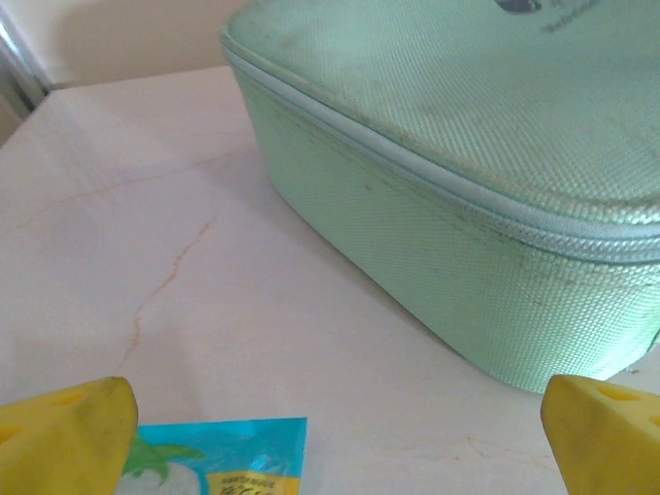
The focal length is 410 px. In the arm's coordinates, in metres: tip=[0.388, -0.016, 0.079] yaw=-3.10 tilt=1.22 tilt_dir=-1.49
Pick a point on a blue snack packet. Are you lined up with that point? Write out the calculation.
Blue snack packet: pixel (222, 458)
Where the gripper would land if it went straight down: (358, 476)
Offset right in the image ≈ -0.044 m
Offset up in the image ≈ 0.003 m
Image right, in the arm's axes = (cos(yaw), sin(yaw)) = (cos(-3.10), sin(-3.10)) = (-0.999, -0.042)
Image up, in the arm's axes = (-sin(yaw), cos(yaw)) = (0.042, -0.999)
Move = offset right × image right + offset up × image up = -0.044 × (-0.999, -0.042) + 0.003 × (0.042, -0.999) = (0.044, -0.001) m
New position = tip + move = (0.388, -0.016) + (0.044, -0.001) = (0.432, -0.017) m
Distance to move = √(0.044² + (-0.001)²) = 0.044 m
Lined up (within 0.02 m)? 0.044 ≥ 0.02, so no
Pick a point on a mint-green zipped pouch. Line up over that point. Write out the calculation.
Mint-green zipped pouch: pixel (464, 155)
Where the gripper would land if it went straight down: (358, 476)
Offset right in the image ≈ 0.038 m
Offset up in the image ≈ 0.053 m
Image right, in the arm's axes = (cos(yaw), sin(yaw)) = (cos(-3.10), sin(-3.10)) = (-0.999, -0.042)
Image up, in the arm's axes = (-sin(yaw), cos(yaw)) = (0.042, -0.999)
Move = offset right × image right + offset up × image up = 0.038 × (-0.999, -0.042) + 0.053 × (0.042, -0.999) = (-0.036, -0.055) m
New position = tip + move = (0.388, -0.016) + (-0.036, -0.055) = (0.352, -0.071) m
Distance to move = √((-0.036)² + (-0.055)²) = 0.066 m
Lined up before the move (within 0.02 m)? 0.066 ≥ 0.02, so no
